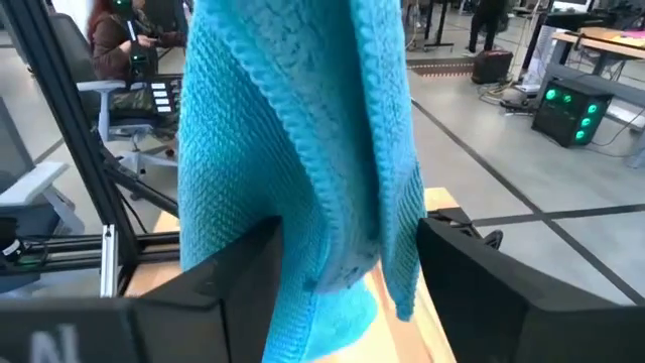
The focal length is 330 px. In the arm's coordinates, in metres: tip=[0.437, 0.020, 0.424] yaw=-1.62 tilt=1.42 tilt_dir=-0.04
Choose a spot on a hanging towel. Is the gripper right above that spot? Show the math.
Hanging towel: pixel (303, 151)
Going straight down, the gripper lands at: (352, 236)
Offset right in the picture: about -0.014 m
Offset up in the picture: about -0.010 m (measured in the arm's xy plane; from this camera angle, the point appears above the landing spot)
Picture right, in the arm's axes = (cos(yaw), sin(yaw)) = (cos(-1.62), sin(-1.62)) = (-0.049, -0.999)
Picture up, in the arm's axes = (-sin(yaw), cos(yaw)) = (0.999, -0.049)
Move = offset right * picture right + offset up * picture up = -0.014 * (-0.049, -0.999) + (-0.010) * (0.999, -0.049) = (-0.009, 0.014) m
Target = tip + move = (0.437, 0.020) + (-0.009, 0.014) = (0.428, 0.034) m
Distance to move = sqrt((-0.009)^2 + 0.014^2) = 0.017 m
Lined up (within 0.02 m)? 0.017 < 0.02, so yes
